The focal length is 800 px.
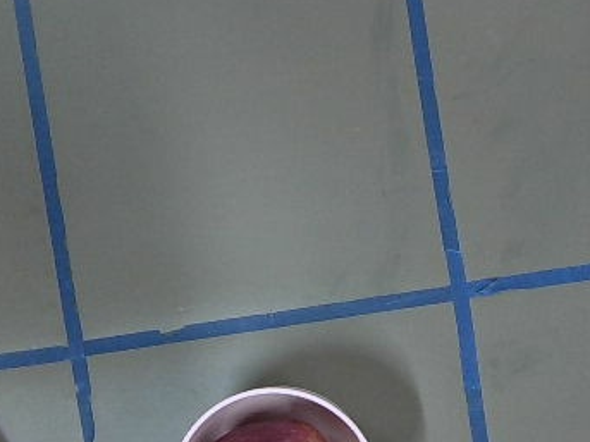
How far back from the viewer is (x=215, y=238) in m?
0.511

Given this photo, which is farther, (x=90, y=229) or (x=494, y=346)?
(x=90, y=229)

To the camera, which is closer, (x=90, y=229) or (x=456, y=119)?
(x=456, y=119)

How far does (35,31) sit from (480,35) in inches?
11.03

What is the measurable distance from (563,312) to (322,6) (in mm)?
242

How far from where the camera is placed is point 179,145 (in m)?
0.513

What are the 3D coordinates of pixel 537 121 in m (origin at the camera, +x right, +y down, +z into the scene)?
(0.150, -0.062, 0.482)

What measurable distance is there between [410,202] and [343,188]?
43mm

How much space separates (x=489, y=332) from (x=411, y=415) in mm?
71

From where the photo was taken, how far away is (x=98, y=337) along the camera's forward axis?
1.712 ft

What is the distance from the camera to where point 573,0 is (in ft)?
1.567

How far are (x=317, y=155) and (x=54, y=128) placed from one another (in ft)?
0.551

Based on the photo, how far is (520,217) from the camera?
0.484 metres

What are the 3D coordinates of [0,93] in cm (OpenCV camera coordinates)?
(-18.5, -8.1, 52.8)

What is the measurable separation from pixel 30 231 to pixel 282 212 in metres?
0.162

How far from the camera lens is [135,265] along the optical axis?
51.8cm

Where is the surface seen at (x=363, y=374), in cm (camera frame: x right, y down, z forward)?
(4.3, 9.6, 50.0)

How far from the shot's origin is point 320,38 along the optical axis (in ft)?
1.638

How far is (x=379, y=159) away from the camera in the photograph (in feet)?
1.627

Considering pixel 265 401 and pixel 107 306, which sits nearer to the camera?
pixel 265 401

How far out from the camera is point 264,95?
0.505 metres
